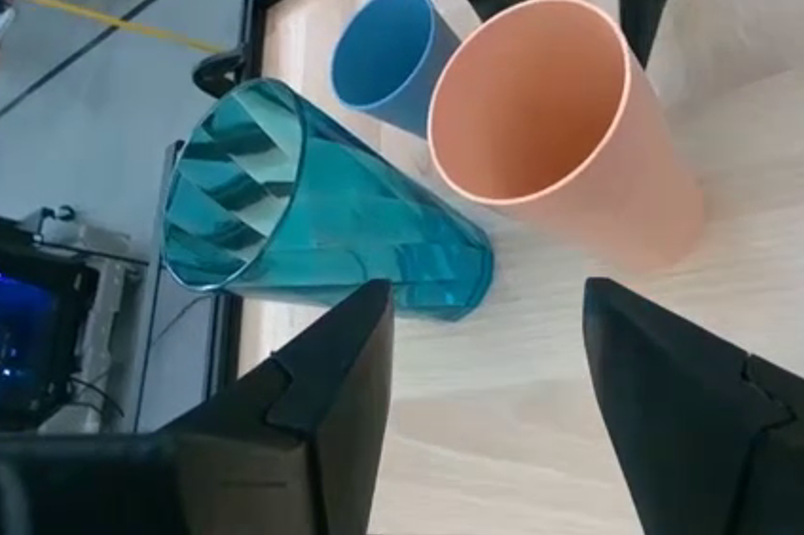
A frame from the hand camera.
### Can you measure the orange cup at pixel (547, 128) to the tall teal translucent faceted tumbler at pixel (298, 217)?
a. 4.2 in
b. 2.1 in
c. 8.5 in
a

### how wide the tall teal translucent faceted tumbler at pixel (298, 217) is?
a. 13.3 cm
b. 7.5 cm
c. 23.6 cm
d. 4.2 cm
b

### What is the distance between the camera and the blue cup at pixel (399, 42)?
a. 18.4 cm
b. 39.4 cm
b

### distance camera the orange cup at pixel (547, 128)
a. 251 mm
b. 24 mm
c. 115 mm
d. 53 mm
a

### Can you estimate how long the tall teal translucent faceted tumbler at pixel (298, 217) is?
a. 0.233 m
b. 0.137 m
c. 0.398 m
b

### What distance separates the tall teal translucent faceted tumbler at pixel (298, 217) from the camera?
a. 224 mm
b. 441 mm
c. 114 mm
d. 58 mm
a

